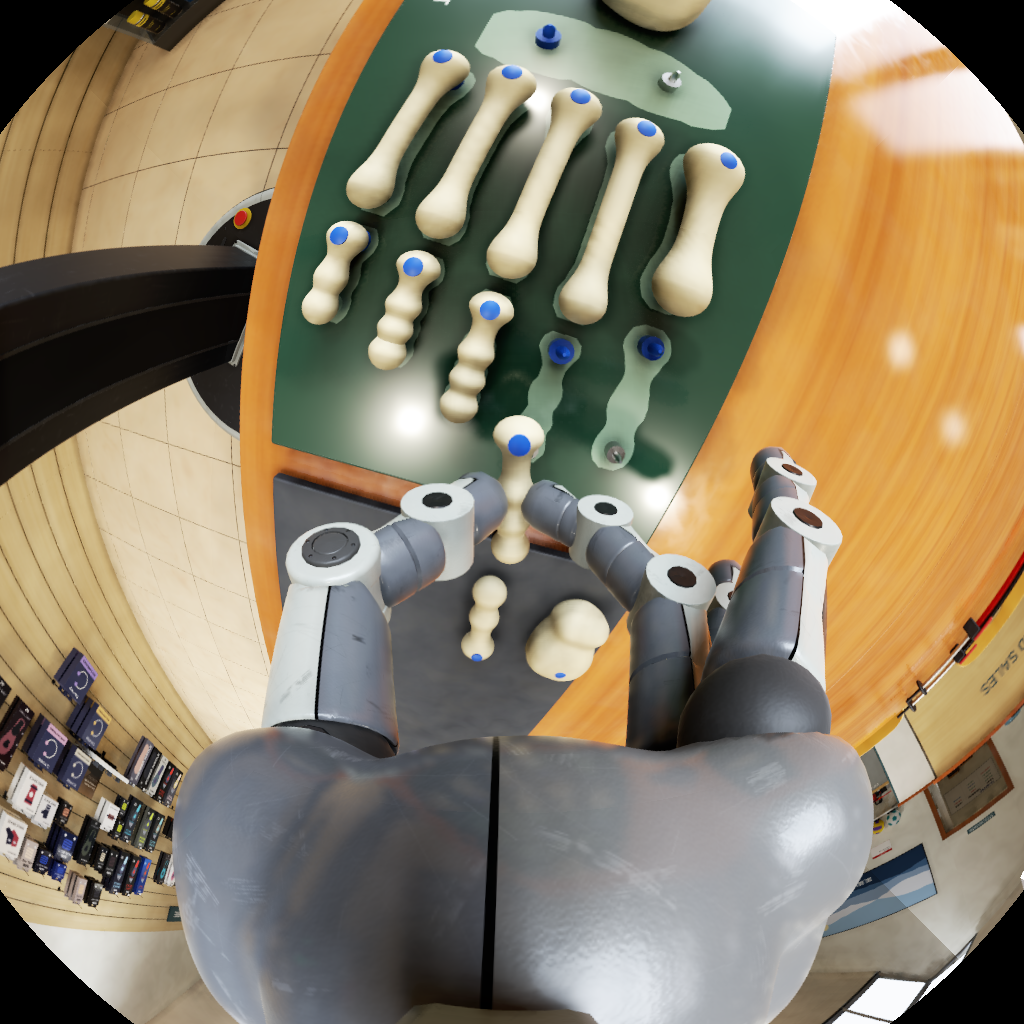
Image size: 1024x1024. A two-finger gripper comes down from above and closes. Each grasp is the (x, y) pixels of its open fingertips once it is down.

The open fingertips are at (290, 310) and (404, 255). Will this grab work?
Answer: No

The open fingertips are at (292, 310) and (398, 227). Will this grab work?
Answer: Yes

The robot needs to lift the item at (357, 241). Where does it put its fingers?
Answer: [[311, 264], [375, 285]]

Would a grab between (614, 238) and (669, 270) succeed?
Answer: No

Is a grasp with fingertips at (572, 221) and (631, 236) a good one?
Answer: Yes

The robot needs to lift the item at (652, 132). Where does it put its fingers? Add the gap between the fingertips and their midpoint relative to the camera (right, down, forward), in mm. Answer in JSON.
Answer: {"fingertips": [[569, 208], [640, 235]], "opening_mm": 34, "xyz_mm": [42, -130, 133]}

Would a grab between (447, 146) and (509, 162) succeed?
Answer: Yes

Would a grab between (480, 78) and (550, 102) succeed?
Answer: No

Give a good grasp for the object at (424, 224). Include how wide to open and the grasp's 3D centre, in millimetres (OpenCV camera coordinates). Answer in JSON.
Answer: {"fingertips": [[441, 146], [513, 168]], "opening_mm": 35, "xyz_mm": [-15, -156, 116]}

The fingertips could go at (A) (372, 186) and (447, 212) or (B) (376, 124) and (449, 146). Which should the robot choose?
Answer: B

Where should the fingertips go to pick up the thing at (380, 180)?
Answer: [[380, 127], [445, 143]]

